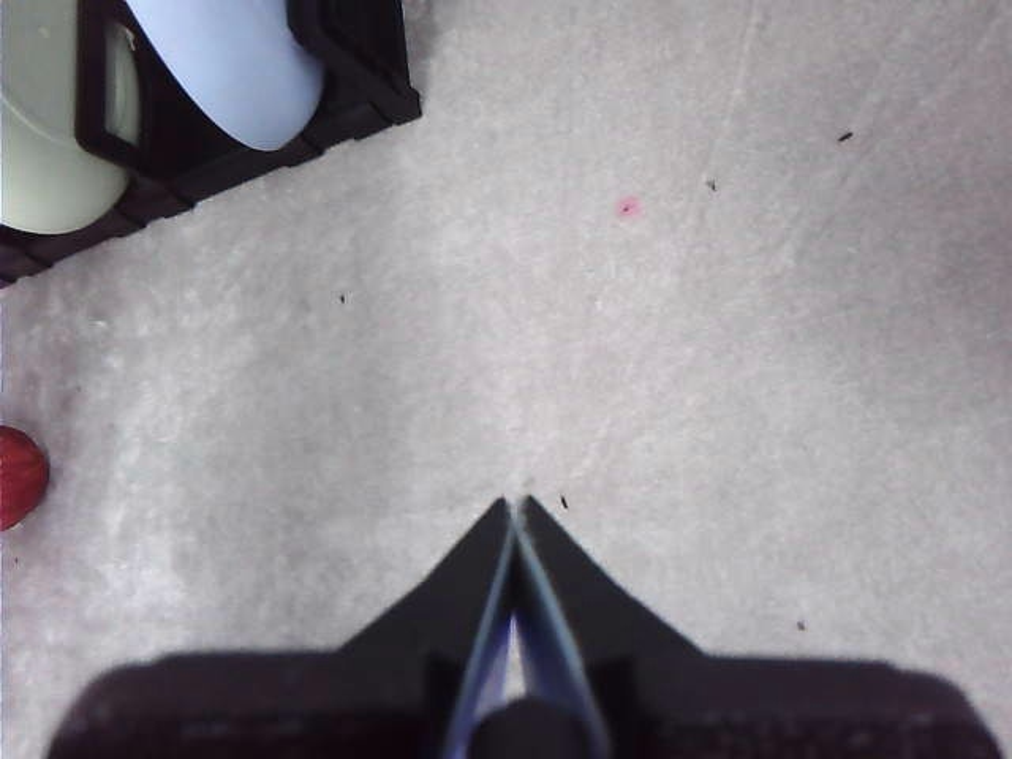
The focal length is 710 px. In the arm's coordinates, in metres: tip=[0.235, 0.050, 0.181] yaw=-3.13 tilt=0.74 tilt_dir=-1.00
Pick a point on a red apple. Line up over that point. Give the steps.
Red apple: at (22, 462)
Where the gripper would land: (702, 534)
Error right in the image ≈ -0.416 m
Error up in the image ≈ 0.043 m
Image right, in the arm's axes = (cos(yaw), sin(yaw)) = (cos(-3.13), sin(-3.13)) = (-1.000, -0.012)
Image up, in the arm's axes = (-sin(yaw), cos(yaw)) = (0.012, -1.000)
Move = error right · image right + error up · image up = -0.416 · (-1.000, -0.012) + 0.043 · (0.012, -1.000) = (0.417, -0.038) m
Target = tip + move = (0.235, 0.050) + (0.417, -0.038) = (0.652, 0.012) m
Distance to move = √(0.417² + (-0.038)²) = 0.419 m
Lined up to begin with (within 0.02 m)? 0.419 ≥ 0.02, so no
